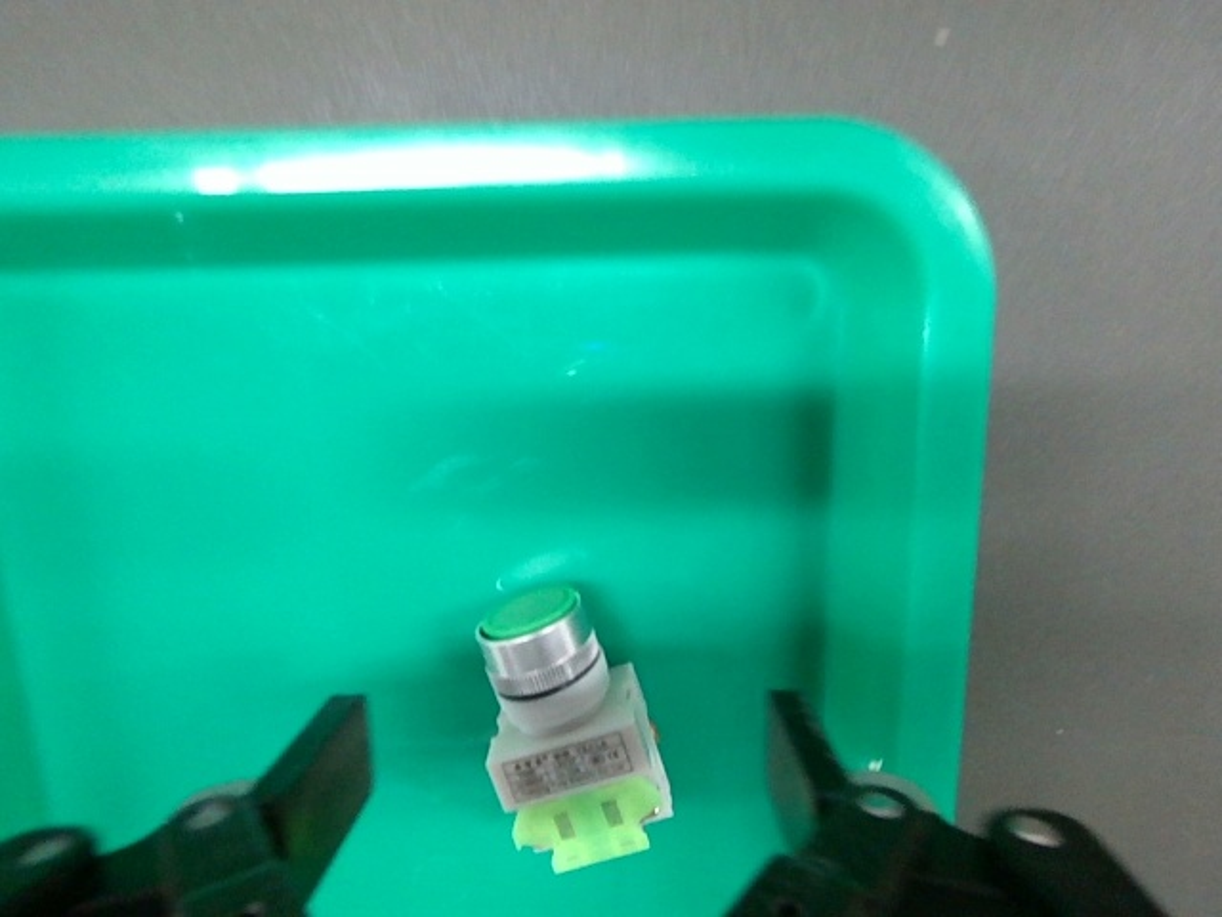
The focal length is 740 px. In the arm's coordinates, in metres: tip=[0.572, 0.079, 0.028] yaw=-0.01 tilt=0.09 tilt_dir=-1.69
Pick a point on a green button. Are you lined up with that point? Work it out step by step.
Green button: pixel (558, 730)
Spot straight below the gripper: (572, 729)
Error right in the image ≈ -0.003 m
Error up in the image ≈ -0.001 m
Image right, in the arm's axes = (cos(yaw), sin(yaw)) = (cos(-0.01), sin(-0.01)) = (1.000, -0.010)
Image up, in the arm's axes = (-sin(yaw), cos(yaw)) = (0.010, 1.000)
Move = error right × image right + error up × image up = -0.003 × (1.000, -0.010) + (-0.001) × (0.010, 1.000) = (-0.003, -0.001) m
New position = tip + move = (0.572, 0.079) + (-0.003, -0.001) = (0.569, 0.078) m
Distance to move = √((-0.003)² + (-0.001)²) = 0.003 m
Lined up (within 0.02 m)? 0.003 < 0.02, so yes
